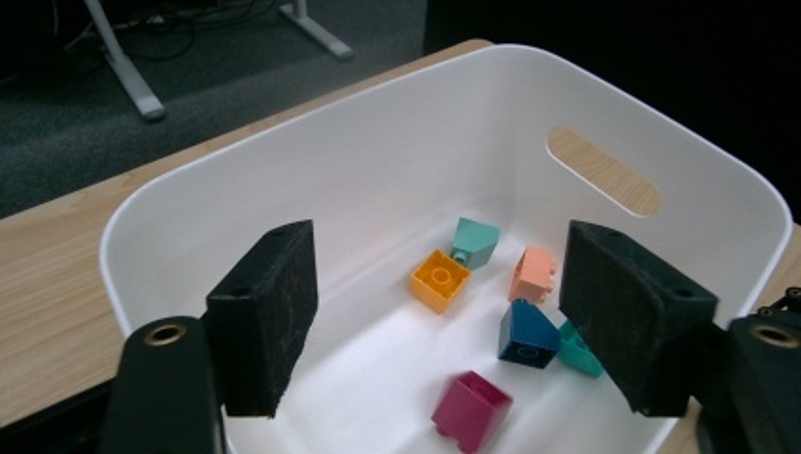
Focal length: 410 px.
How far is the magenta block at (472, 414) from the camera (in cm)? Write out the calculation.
Actual size ≈ 3.2 cm
Opposite edges: (444, 395), (494, 429)
Size in pixels = √((494 - 444)² + (429 - 395)²) = 60 px
Distance from the camera = focal length · actual size / size in pixels = 410 · 3.2 / 60 = 21.9 cm
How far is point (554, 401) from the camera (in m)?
0.261
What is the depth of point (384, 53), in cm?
176.7
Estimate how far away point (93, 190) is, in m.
0.339
